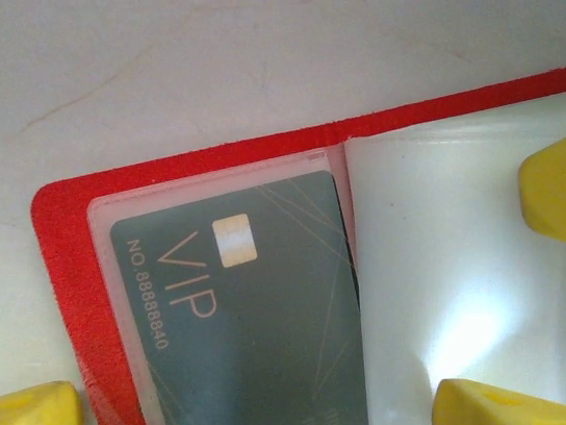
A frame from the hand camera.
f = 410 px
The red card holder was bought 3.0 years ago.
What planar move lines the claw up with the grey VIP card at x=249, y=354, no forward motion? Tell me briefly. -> Roughly 2 millimeters to the left and 4 millimeters up.
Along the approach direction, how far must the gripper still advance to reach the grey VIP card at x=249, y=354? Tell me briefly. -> The grey VIP card at x=249, y=354 is 12 millimeters ahead.
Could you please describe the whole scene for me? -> An open red holder with clear plastic sleeves lies on a pale, faintly marked surface. The left sleeve holds a dark grey card with a chip and the letters VIP, while the right sleeve looks empty and reflects a bright patch of light. Yellow parts, apparently the gripper's fingers, show at the lower left, lower right and right edge.
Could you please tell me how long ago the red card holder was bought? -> The red card holder was bought 3.0 years ago.
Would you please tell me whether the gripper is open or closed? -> The gripper appears to be open.
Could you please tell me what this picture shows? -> The picture shows an open red card holder with a grey VIP card in a clear sleeve, lying on a pale surface with yellow gripper fingers at the edges of the view.
